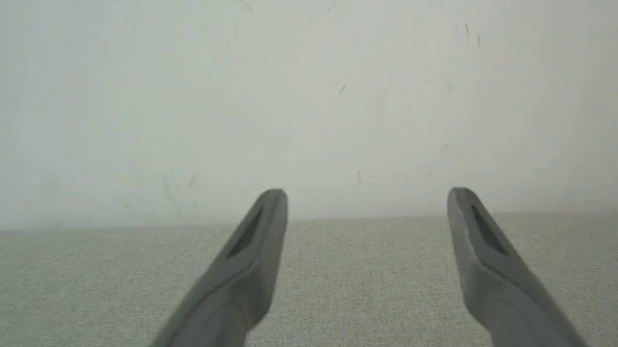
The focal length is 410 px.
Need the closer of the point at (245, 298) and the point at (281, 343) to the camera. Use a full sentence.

Between the point at (245, 298) and the point at (281, 343), the one more in the foreground is the point at (245, 298).

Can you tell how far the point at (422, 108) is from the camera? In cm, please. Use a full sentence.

The z-distance from the camera to the point at (422, 108) is 55.1cm.

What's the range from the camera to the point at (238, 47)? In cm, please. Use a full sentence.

By my estimate, the point at (238, 47) is 51.7cm from the camera.

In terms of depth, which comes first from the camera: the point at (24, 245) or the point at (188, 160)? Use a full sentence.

Between the point at (24, 245) and the point at (188, 160), the one closer to the camera is the point at (24, 245).

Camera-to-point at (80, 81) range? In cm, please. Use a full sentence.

The camera depth at the point at (80, 81) is 54.1cm.

